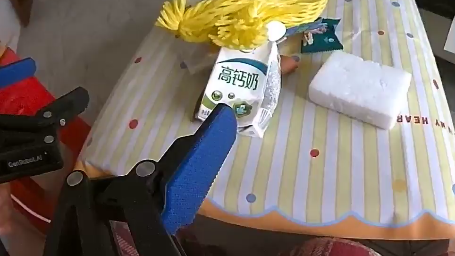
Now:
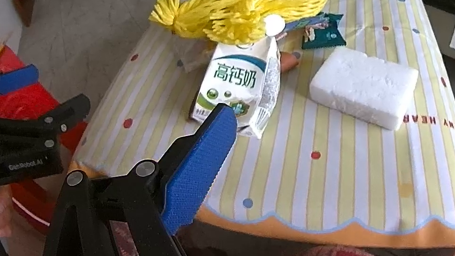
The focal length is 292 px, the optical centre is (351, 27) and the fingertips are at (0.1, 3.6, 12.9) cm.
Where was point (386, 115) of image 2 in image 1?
[381, 115]
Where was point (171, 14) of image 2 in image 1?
[176, 20]
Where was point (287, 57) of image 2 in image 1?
[286, 60]
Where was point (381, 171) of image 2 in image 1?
[376, 168]
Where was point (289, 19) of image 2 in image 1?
[289, 25]
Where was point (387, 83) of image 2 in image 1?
[381, 86]
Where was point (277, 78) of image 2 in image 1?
[278, 81]
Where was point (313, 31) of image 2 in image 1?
[311, 36]
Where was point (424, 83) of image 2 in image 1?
[417, 85]
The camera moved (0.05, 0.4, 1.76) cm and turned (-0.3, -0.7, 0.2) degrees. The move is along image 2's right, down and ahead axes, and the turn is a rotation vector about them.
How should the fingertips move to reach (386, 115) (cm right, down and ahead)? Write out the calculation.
In image 1: (381, 115)
Lens distortion: small
Corrected for the turn = (381, 115) rotated by (0.3, 0.7, -0.2) degrees = (385, 113)
Disparity in y = 113 - 115 = -2 px, too small to triangulate
Depth by eye ≈ 26.4 cm
Right of the camera ≈ 3.3 cm
Down from the camera ≈ 8.2 cm
Offset = (right, down, depth) - fingertips = (3.3, 8.2, 26.4) - (0.1, 3.6, 12.9) = (3.2, 4.6, 13.5) cm
Is that point where the fingertips would close? no
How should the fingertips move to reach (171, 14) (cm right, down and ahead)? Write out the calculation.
In image 1: (176, 20)
Lens distortion: too large to triangulate
Depth by eye ≈ 26.0 cm
Right of the camera ≈ -18.6 cm
Down from the camera ≈ -1.4 cm
Offset = (right, down, depth) - fingertips = (-18.6, -1.4, 26.0) - (0.1, 3.6, 12.9) = (-18.7, -5.0, 13.1) cm
Is that point where the fingertips would close? no
